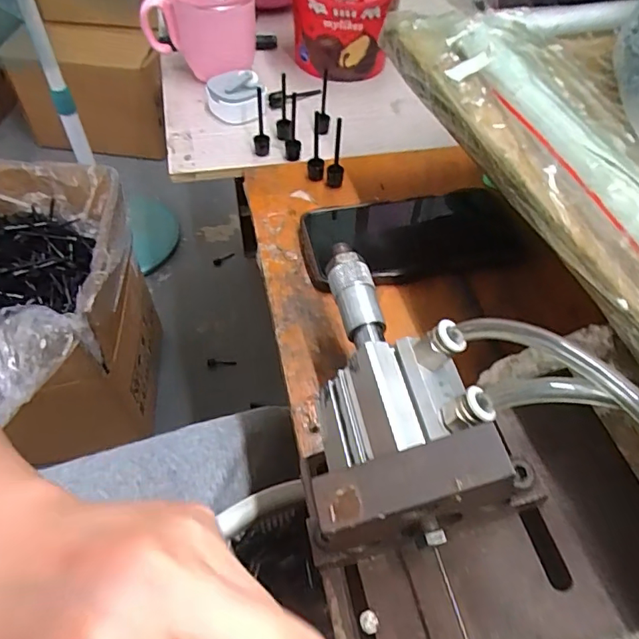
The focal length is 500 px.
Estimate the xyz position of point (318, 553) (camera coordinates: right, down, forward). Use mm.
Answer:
(0, 100, 221)

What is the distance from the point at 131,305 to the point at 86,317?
242 mm

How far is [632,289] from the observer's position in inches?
7.22

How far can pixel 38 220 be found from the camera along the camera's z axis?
0.889m

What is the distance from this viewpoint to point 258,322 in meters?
1.224

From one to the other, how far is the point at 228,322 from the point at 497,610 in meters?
1.079

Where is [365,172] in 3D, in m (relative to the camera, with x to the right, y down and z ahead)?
(0.042, -0.135, 0.443)

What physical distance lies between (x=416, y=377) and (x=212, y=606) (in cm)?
11.4

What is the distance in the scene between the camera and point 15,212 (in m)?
0.884

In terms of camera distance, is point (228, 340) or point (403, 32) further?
point (228, 340)

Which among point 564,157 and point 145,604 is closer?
point 145,604

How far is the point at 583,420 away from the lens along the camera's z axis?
8.91 inches

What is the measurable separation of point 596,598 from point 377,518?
10.4 centimetres

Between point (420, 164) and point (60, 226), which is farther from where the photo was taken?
point (60, 226)

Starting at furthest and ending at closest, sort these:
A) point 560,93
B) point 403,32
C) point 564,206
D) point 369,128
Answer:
point 369,128, point 403,32, point 560,93, point 564,206

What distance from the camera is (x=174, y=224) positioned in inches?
54.78

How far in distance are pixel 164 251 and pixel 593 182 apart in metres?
1.250

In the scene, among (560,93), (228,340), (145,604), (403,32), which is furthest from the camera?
(228,340)

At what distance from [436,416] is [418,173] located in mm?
292

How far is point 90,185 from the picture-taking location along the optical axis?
2.725 ft

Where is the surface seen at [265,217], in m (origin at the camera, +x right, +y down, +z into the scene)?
(-0.045, -0.085, 0.406)

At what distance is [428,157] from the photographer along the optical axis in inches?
17.64

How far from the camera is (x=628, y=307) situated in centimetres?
18.0
